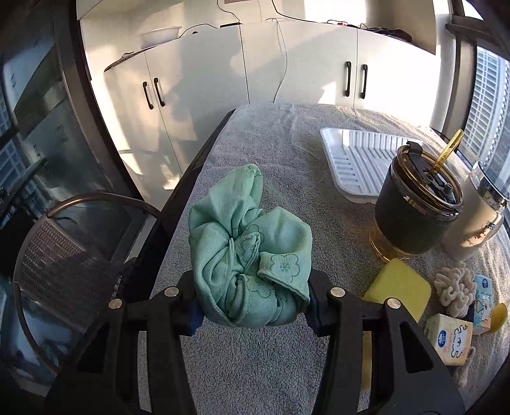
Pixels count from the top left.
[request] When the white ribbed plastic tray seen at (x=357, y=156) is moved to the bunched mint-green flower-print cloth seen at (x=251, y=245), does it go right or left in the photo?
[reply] left
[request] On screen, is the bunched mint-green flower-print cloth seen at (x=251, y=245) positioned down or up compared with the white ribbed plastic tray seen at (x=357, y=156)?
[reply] down
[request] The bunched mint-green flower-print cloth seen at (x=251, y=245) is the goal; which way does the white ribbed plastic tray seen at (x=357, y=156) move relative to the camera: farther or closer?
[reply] closer
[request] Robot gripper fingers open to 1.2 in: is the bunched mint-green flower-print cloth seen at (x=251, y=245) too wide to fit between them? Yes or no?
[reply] yes
